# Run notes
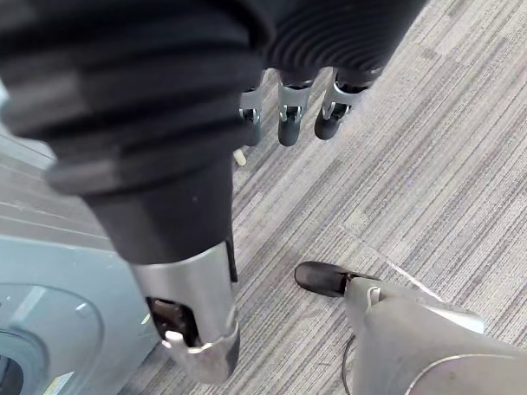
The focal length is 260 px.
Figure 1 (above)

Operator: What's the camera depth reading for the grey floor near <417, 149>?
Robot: 63.5 cm
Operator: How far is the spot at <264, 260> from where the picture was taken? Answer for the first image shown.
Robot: 62.8 cm
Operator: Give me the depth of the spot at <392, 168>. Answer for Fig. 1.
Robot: 63.5 cm
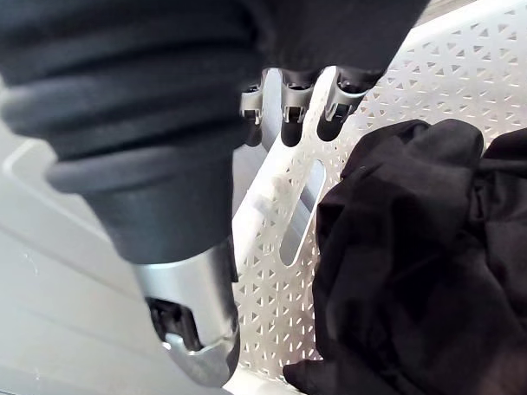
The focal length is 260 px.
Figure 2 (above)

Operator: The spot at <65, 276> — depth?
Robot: 25.6 cm
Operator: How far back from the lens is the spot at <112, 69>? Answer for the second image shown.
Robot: 4.1 cm
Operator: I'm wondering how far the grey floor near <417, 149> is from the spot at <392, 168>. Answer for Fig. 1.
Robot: 7.2 cm
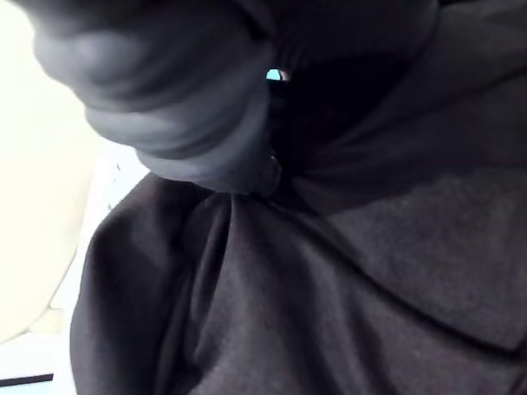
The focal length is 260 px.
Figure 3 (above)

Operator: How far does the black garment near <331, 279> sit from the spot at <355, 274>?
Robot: 0.8 cm
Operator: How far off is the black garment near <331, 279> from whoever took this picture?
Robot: 9.3 cm
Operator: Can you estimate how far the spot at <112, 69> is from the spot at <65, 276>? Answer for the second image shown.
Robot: 29.6 cm
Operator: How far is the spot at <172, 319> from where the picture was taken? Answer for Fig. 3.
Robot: 9.6 cm
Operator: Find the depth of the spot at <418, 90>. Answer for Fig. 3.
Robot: 10.9 cm
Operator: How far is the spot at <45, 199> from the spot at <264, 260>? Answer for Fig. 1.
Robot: 45.4 cm
